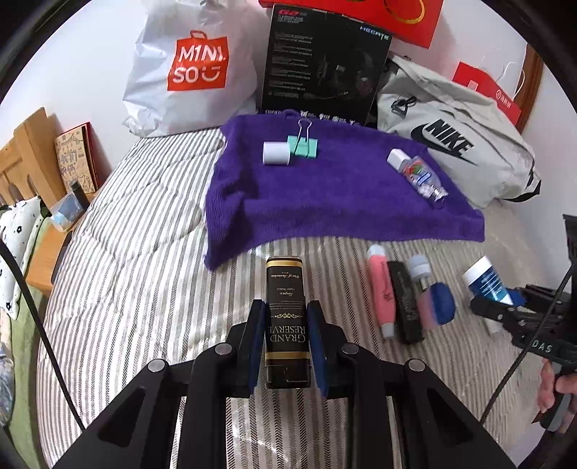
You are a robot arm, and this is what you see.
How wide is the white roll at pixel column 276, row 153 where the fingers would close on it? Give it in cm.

approx. 3 cm

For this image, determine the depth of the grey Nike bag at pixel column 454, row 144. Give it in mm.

approx. 279 mm

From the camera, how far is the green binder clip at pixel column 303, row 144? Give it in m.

approx. 0.28 m

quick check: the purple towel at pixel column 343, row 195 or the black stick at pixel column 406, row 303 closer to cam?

the black stick

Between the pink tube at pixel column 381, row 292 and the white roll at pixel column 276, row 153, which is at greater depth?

the white roll

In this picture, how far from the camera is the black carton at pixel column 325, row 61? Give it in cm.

approx. 27 cm

